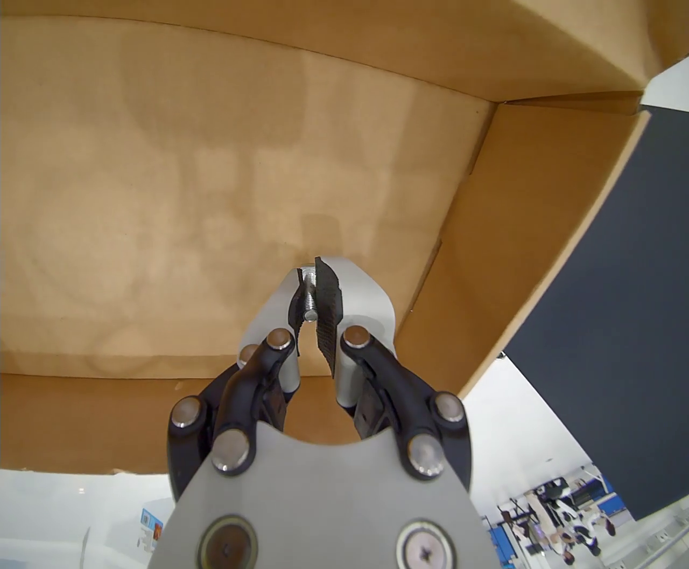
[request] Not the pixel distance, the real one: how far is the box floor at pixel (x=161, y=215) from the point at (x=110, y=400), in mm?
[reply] About 137mm.
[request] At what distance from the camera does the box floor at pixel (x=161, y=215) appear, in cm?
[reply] 12cm, roughly.
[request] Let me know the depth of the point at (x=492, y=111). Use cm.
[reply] It's about 12cm away.
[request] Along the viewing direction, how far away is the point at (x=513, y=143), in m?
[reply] 0.11m from the camera.
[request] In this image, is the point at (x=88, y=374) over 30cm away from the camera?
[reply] Nope.
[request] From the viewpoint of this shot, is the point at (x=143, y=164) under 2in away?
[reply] Nope.
